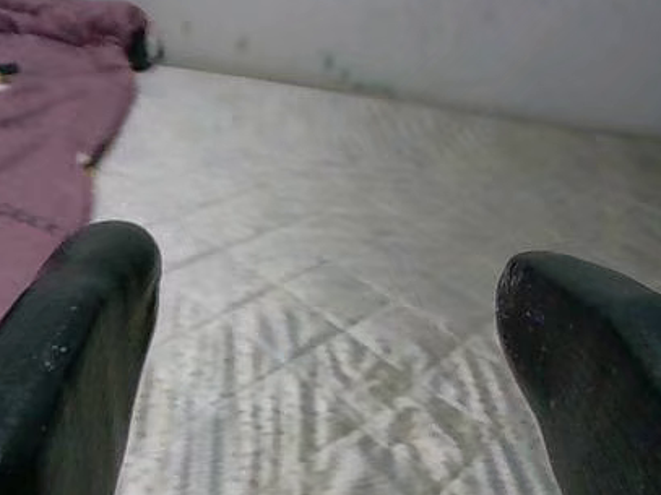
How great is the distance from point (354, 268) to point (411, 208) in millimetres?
210

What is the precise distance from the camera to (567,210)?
1.120m

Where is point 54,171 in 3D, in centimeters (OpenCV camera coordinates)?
(-35.7, -9.8, 83.0)

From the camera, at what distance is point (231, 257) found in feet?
2.630

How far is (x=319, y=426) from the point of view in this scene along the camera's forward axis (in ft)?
1.995

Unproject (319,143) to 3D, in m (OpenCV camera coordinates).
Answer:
(-0.022, -0.179, 1.136)

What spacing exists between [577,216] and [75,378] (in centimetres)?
112.3

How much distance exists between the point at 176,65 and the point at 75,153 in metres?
0.525

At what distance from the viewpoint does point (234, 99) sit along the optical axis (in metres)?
1.226

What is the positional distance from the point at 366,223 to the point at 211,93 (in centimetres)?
47.9

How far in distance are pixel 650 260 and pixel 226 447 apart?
2.450 feet

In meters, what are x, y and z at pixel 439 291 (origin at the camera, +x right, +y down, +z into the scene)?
(0.134, 0.054, 0.836)

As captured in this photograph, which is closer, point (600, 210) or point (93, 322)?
point (93, 322)

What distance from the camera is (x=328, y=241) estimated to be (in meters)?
0.877

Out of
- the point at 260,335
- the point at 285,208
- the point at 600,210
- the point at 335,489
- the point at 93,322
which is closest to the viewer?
the point at 93,322

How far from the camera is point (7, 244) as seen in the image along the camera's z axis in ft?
2.264

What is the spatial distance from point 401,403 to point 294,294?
0.603 ft

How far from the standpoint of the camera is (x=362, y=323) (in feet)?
2.450

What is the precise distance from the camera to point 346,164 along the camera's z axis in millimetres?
1088

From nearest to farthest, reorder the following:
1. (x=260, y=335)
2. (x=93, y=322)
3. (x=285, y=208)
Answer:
(x=93, y=322) < (x=260, y=335) < (x=285, y=208)

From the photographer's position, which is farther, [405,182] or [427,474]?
[405,182]

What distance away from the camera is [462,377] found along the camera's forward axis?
709 millimetres

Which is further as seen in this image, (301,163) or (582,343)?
(301,163)
